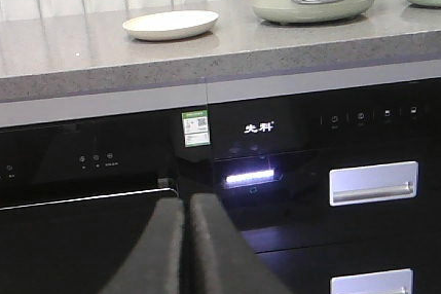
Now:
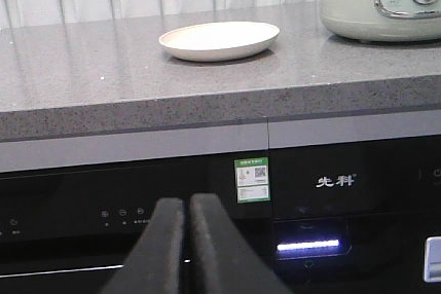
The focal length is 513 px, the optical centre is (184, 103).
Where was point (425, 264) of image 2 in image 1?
[330, 192]
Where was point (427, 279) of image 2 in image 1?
[332, 203]
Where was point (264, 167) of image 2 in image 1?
[205, 118]
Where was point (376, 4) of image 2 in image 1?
out of view
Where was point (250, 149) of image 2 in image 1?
[193, 104]
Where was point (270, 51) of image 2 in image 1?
[211, 32]
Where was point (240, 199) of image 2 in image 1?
[187, 144]
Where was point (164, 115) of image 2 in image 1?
[126, 78]
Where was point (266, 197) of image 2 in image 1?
[207, 142]
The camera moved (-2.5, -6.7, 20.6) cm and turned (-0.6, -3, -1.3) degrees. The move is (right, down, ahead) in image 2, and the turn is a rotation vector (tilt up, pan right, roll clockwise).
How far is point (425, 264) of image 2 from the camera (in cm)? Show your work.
Match in image 1: (330, 192)
Lens distortion: small
Without the rotation = (330, 192) rotated by (0.6, 3, 1.3) degrees = (357, 192)
Shift in y = 192 − 264 = -72 px
Pixels from centre = 192 − 103 = 89 px
Depth = (focal length × move down − pixels from centre × move ahead) / shift = (513 × (-6.7) − 89 × 20.6) / (-72) = (-3437.1 − 1833.4) / (-72) = -5270.5 / (-72) = 73.2 cm
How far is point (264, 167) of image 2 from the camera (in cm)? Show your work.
Match in image 1: (205, 118)
Lens distortion: small
Without the rotation = (205, 118) rotated by (0.6, 3, 1.3) degrees = (232, 113)
Shift in y = 113 − 167 = -54 px
Pixels from centre = 113 − 103 = 10 px
Depth = (focal length × move down − pixels from centre × move ahead) / shift = (513 × (-6.7) − 10 × 20.6) / (-54) = (-3437.1 − 206) / (-54) = -3643.1 / (-54) = 67.5 cm
